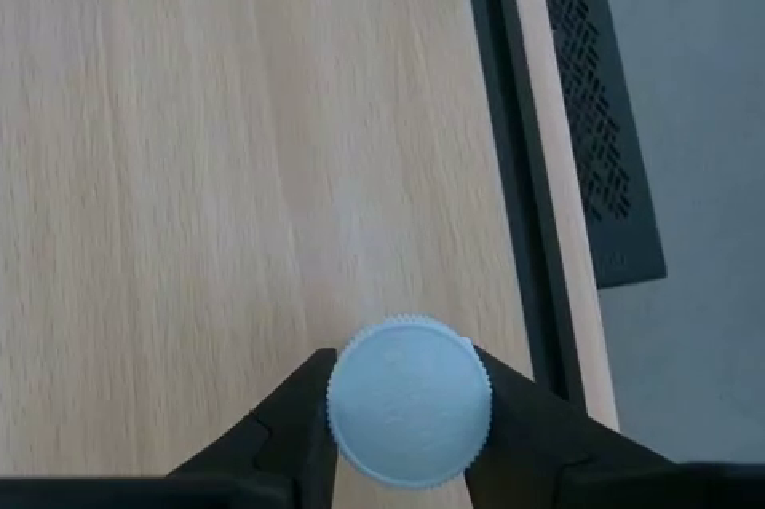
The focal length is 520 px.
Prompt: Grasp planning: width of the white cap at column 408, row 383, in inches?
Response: 1.0

